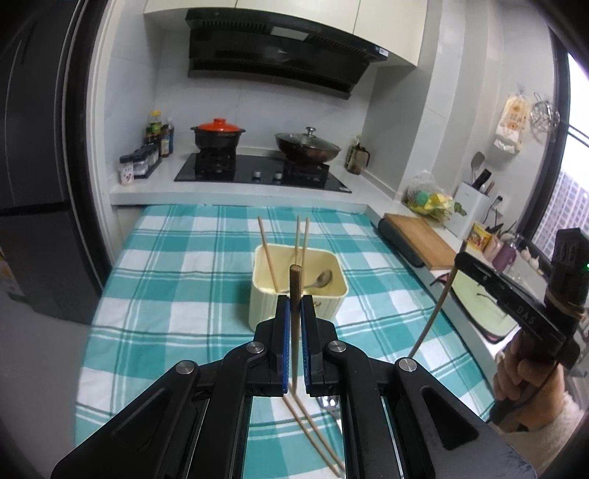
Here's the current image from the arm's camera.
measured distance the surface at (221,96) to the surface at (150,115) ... 39.4 cm
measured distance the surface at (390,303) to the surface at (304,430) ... 38.2 cm
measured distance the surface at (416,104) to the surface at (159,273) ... 120.2 cm
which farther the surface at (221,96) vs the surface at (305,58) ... The surface at (221,96)
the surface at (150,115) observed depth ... 85.1 cm
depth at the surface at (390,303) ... 53.1 cm
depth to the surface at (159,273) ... 46.2 cm
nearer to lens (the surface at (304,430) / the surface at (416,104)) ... The surface at (304,430)
